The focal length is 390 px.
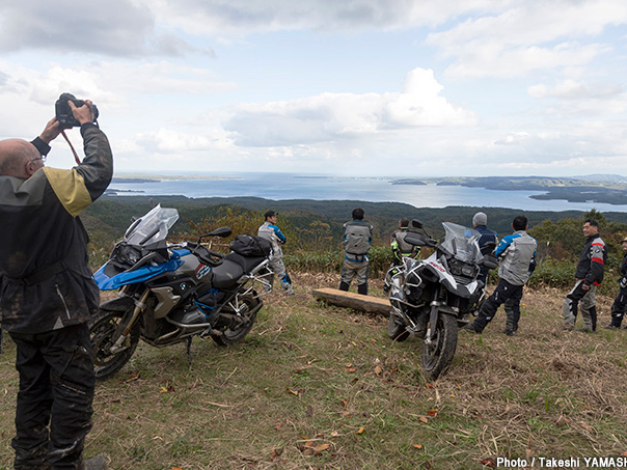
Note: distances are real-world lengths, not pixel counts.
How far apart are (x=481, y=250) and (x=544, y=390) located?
181 cm

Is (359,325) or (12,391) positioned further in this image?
(359,325)

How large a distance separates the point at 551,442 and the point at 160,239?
3.74 meters

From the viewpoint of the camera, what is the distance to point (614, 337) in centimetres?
696

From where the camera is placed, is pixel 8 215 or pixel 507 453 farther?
pixel 507 453

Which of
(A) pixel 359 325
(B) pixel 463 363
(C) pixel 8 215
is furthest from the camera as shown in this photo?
(A) pixel 359 325

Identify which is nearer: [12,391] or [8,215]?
[8,215]

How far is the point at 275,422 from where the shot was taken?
3379mm

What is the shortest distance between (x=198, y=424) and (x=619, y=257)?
27579mm

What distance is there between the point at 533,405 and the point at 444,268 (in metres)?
1.61

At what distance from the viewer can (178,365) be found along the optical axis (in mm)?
4363

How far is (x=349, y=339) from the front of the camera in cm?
543

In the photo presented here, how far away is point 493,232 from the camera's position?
296 inches

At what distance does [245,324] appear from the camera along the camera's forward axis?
5.06 meters

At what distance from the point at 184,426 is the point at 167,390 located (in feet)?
2.21

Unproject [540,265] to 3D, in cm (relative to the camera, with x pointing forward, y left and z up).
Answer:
(1270, -719, -96)

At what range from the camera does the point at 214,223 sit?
516 inches

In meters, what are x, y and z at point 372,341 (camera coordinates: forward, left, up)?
(5.45, -0.81, -1.48)

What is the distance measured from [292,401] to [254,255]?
1.83m

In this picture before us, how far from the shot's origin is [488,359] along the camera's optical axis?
4761 mm

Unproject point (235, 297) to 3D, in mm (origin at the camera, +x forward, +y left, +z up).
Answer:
(4683, 943, -750)

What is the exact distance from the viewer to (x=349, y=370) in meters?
4.44

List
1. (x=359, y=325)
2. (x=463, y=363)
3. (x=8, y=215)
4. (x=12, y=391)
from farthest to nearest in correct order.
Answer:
(x=359, y=325) > (x=463, y=363) > (x=12, y=391) > (x=8, y=215)
